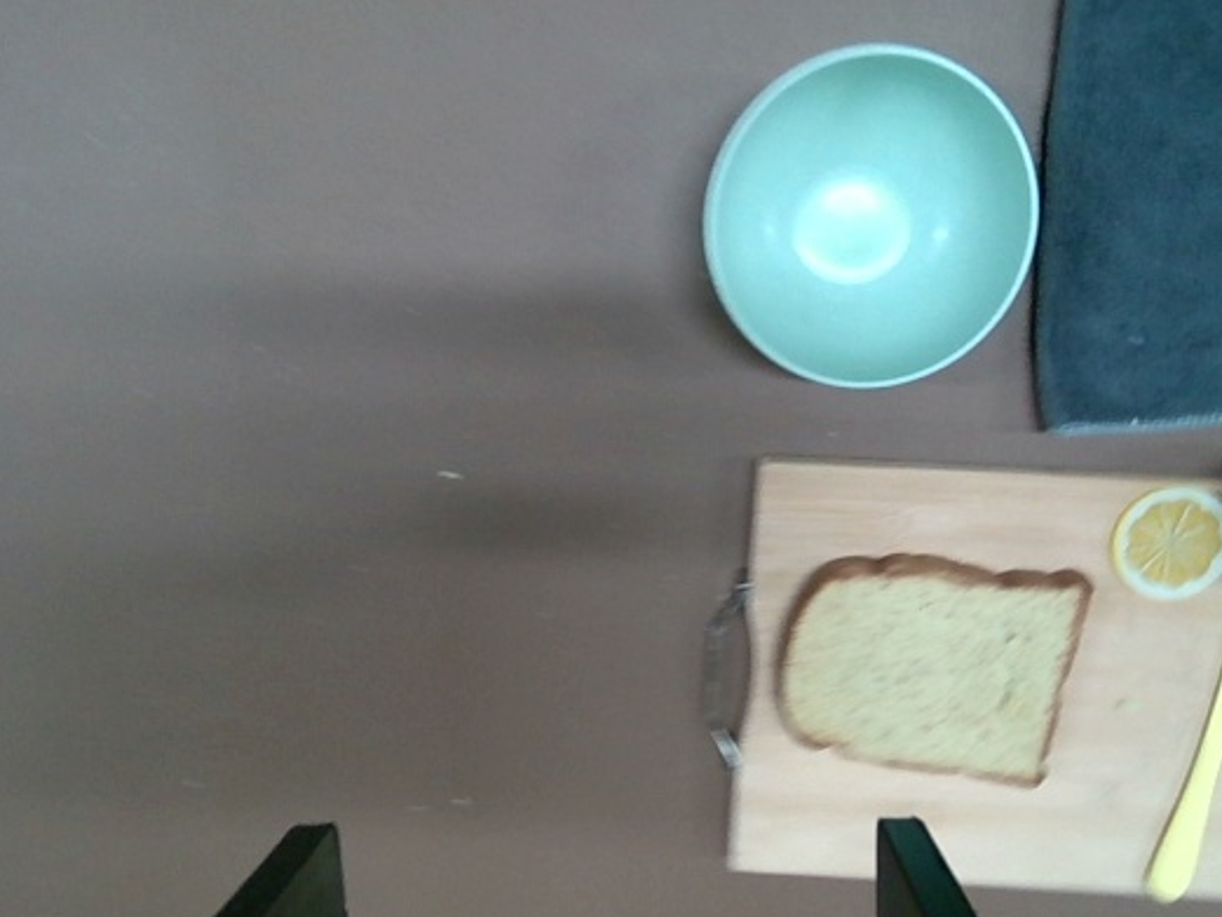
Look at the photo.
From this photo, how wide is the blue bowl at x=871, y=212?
13.6 centimeters
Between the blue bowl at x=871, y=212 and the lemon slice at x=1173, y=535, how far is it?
21.8 centimeters
